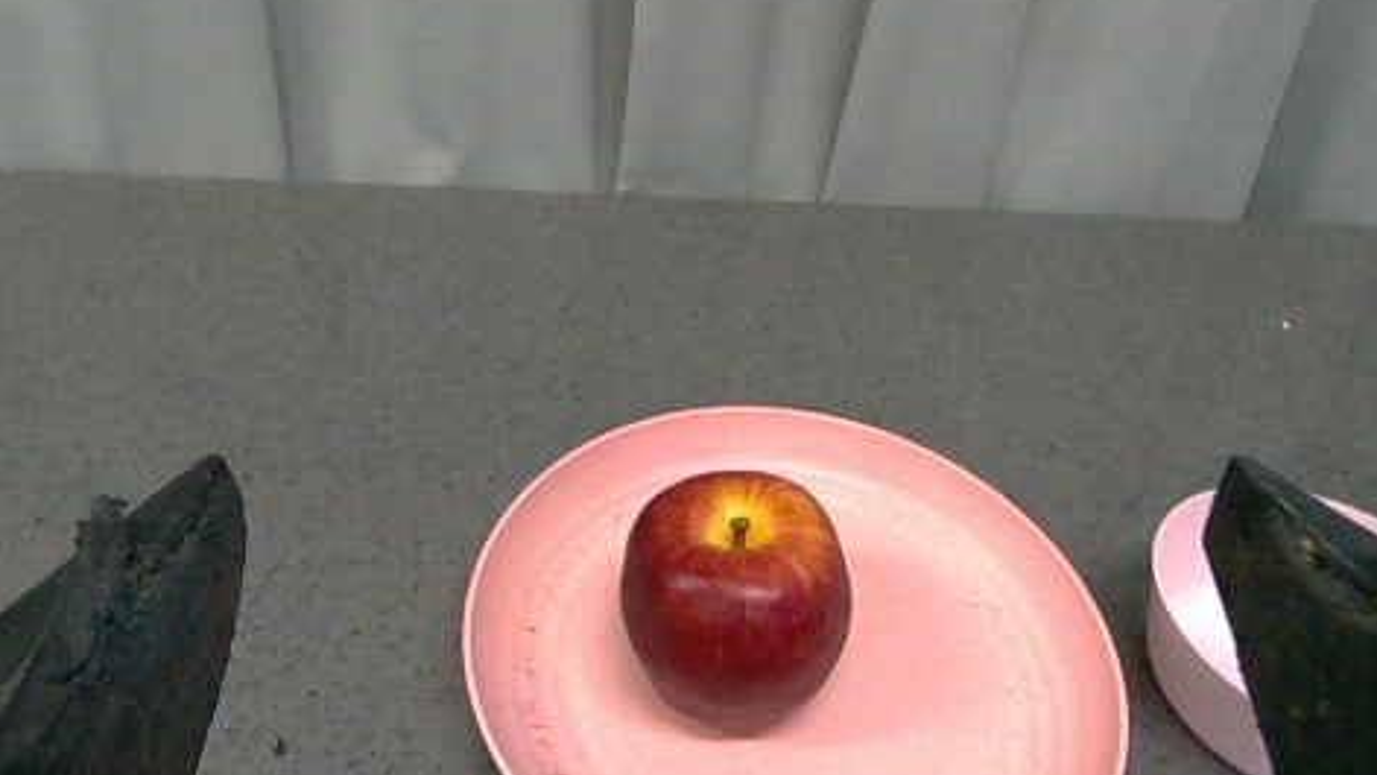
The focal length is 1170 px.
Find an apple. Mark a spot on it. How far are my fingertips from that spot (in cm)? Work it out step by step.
Where the fingertips would meet: pixel (721, 489), depth ≈ 10.2 cm
Apple: pixel (732, 583), depth ≈ 36.5 cm
Ahead = object depth - fingertip depth = 36.5 - 10.2 = 26.3 cm
Right of the fingertips ≈ 3.0 cm
Down from the fingertips ≈ 7.7 cm
Total distance = √(ahead² + right² + down²) = √(26.3² + 3.0² + 7.7²) = 27.6 cm
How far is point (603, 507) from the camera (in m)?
0.47
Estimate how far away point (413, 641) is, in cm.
43.0
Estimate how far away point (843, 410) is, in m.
0.56
